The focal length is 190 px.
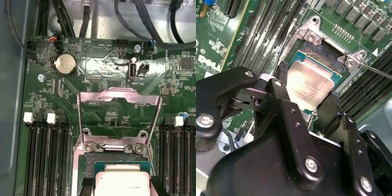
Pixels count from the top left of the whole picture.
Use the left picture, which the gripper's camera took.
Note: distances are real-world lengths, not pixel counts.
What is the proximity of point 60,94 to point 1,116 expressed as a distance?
56mm

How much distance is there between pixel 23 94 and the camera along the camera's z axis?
0.193 metres

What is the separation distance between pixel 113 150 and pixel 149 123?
0.044 metres

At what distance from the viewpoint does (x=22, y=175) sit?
0.589 feet

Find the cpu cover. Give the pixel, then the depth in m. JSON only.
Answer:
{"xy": [119, 96], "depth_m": 0.137}

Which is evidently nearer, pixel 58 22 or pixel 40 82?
pixel 40 82

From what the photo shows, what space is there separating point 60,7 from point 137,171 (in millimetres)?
185

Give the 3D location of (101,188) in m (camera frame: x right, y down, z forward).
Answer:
(0.002, 0.067, 0.140)

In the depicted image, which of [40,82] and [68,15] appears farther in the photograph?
[68,15]

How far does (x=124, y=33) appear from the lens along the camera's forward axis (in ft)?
0.706

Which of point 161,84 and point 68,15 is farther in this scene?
point 68,15

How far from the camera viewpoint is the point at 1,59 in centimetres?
15.7

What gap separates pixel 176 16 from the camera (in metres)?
0.217

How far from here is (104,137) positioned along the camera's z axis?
18.2 cm

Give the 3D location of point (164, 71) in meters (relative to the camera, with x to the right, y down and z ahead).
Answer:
(0.068, -0.027, 0.193)

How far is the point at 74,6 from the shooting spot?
225mm

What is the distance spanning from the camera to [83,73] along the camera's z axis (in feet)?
0.640

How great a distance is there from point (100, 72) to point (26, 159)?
0.109 metres
